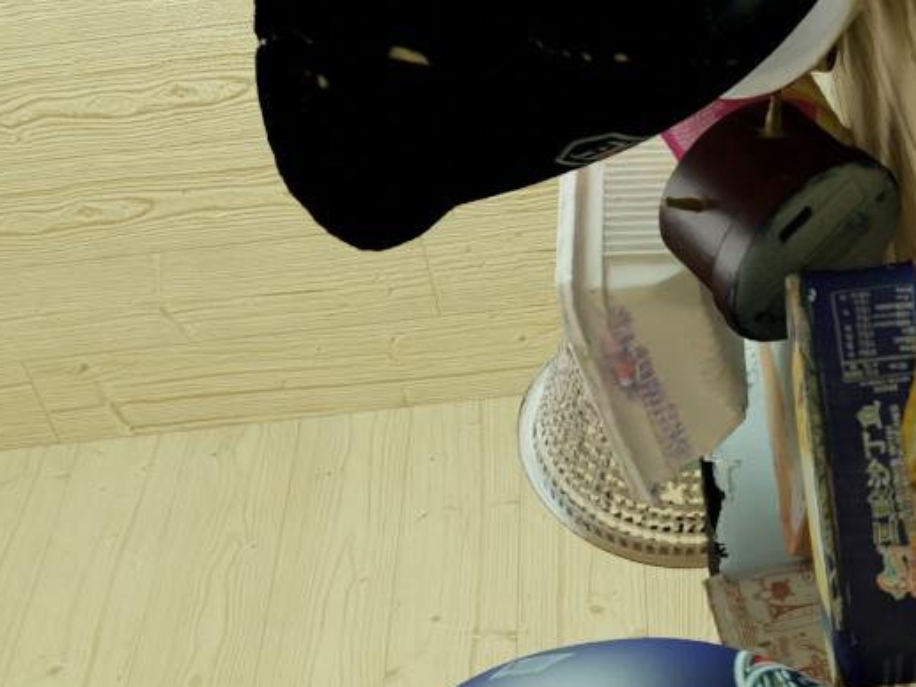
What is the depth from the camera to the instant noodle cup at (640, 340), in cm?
74.3
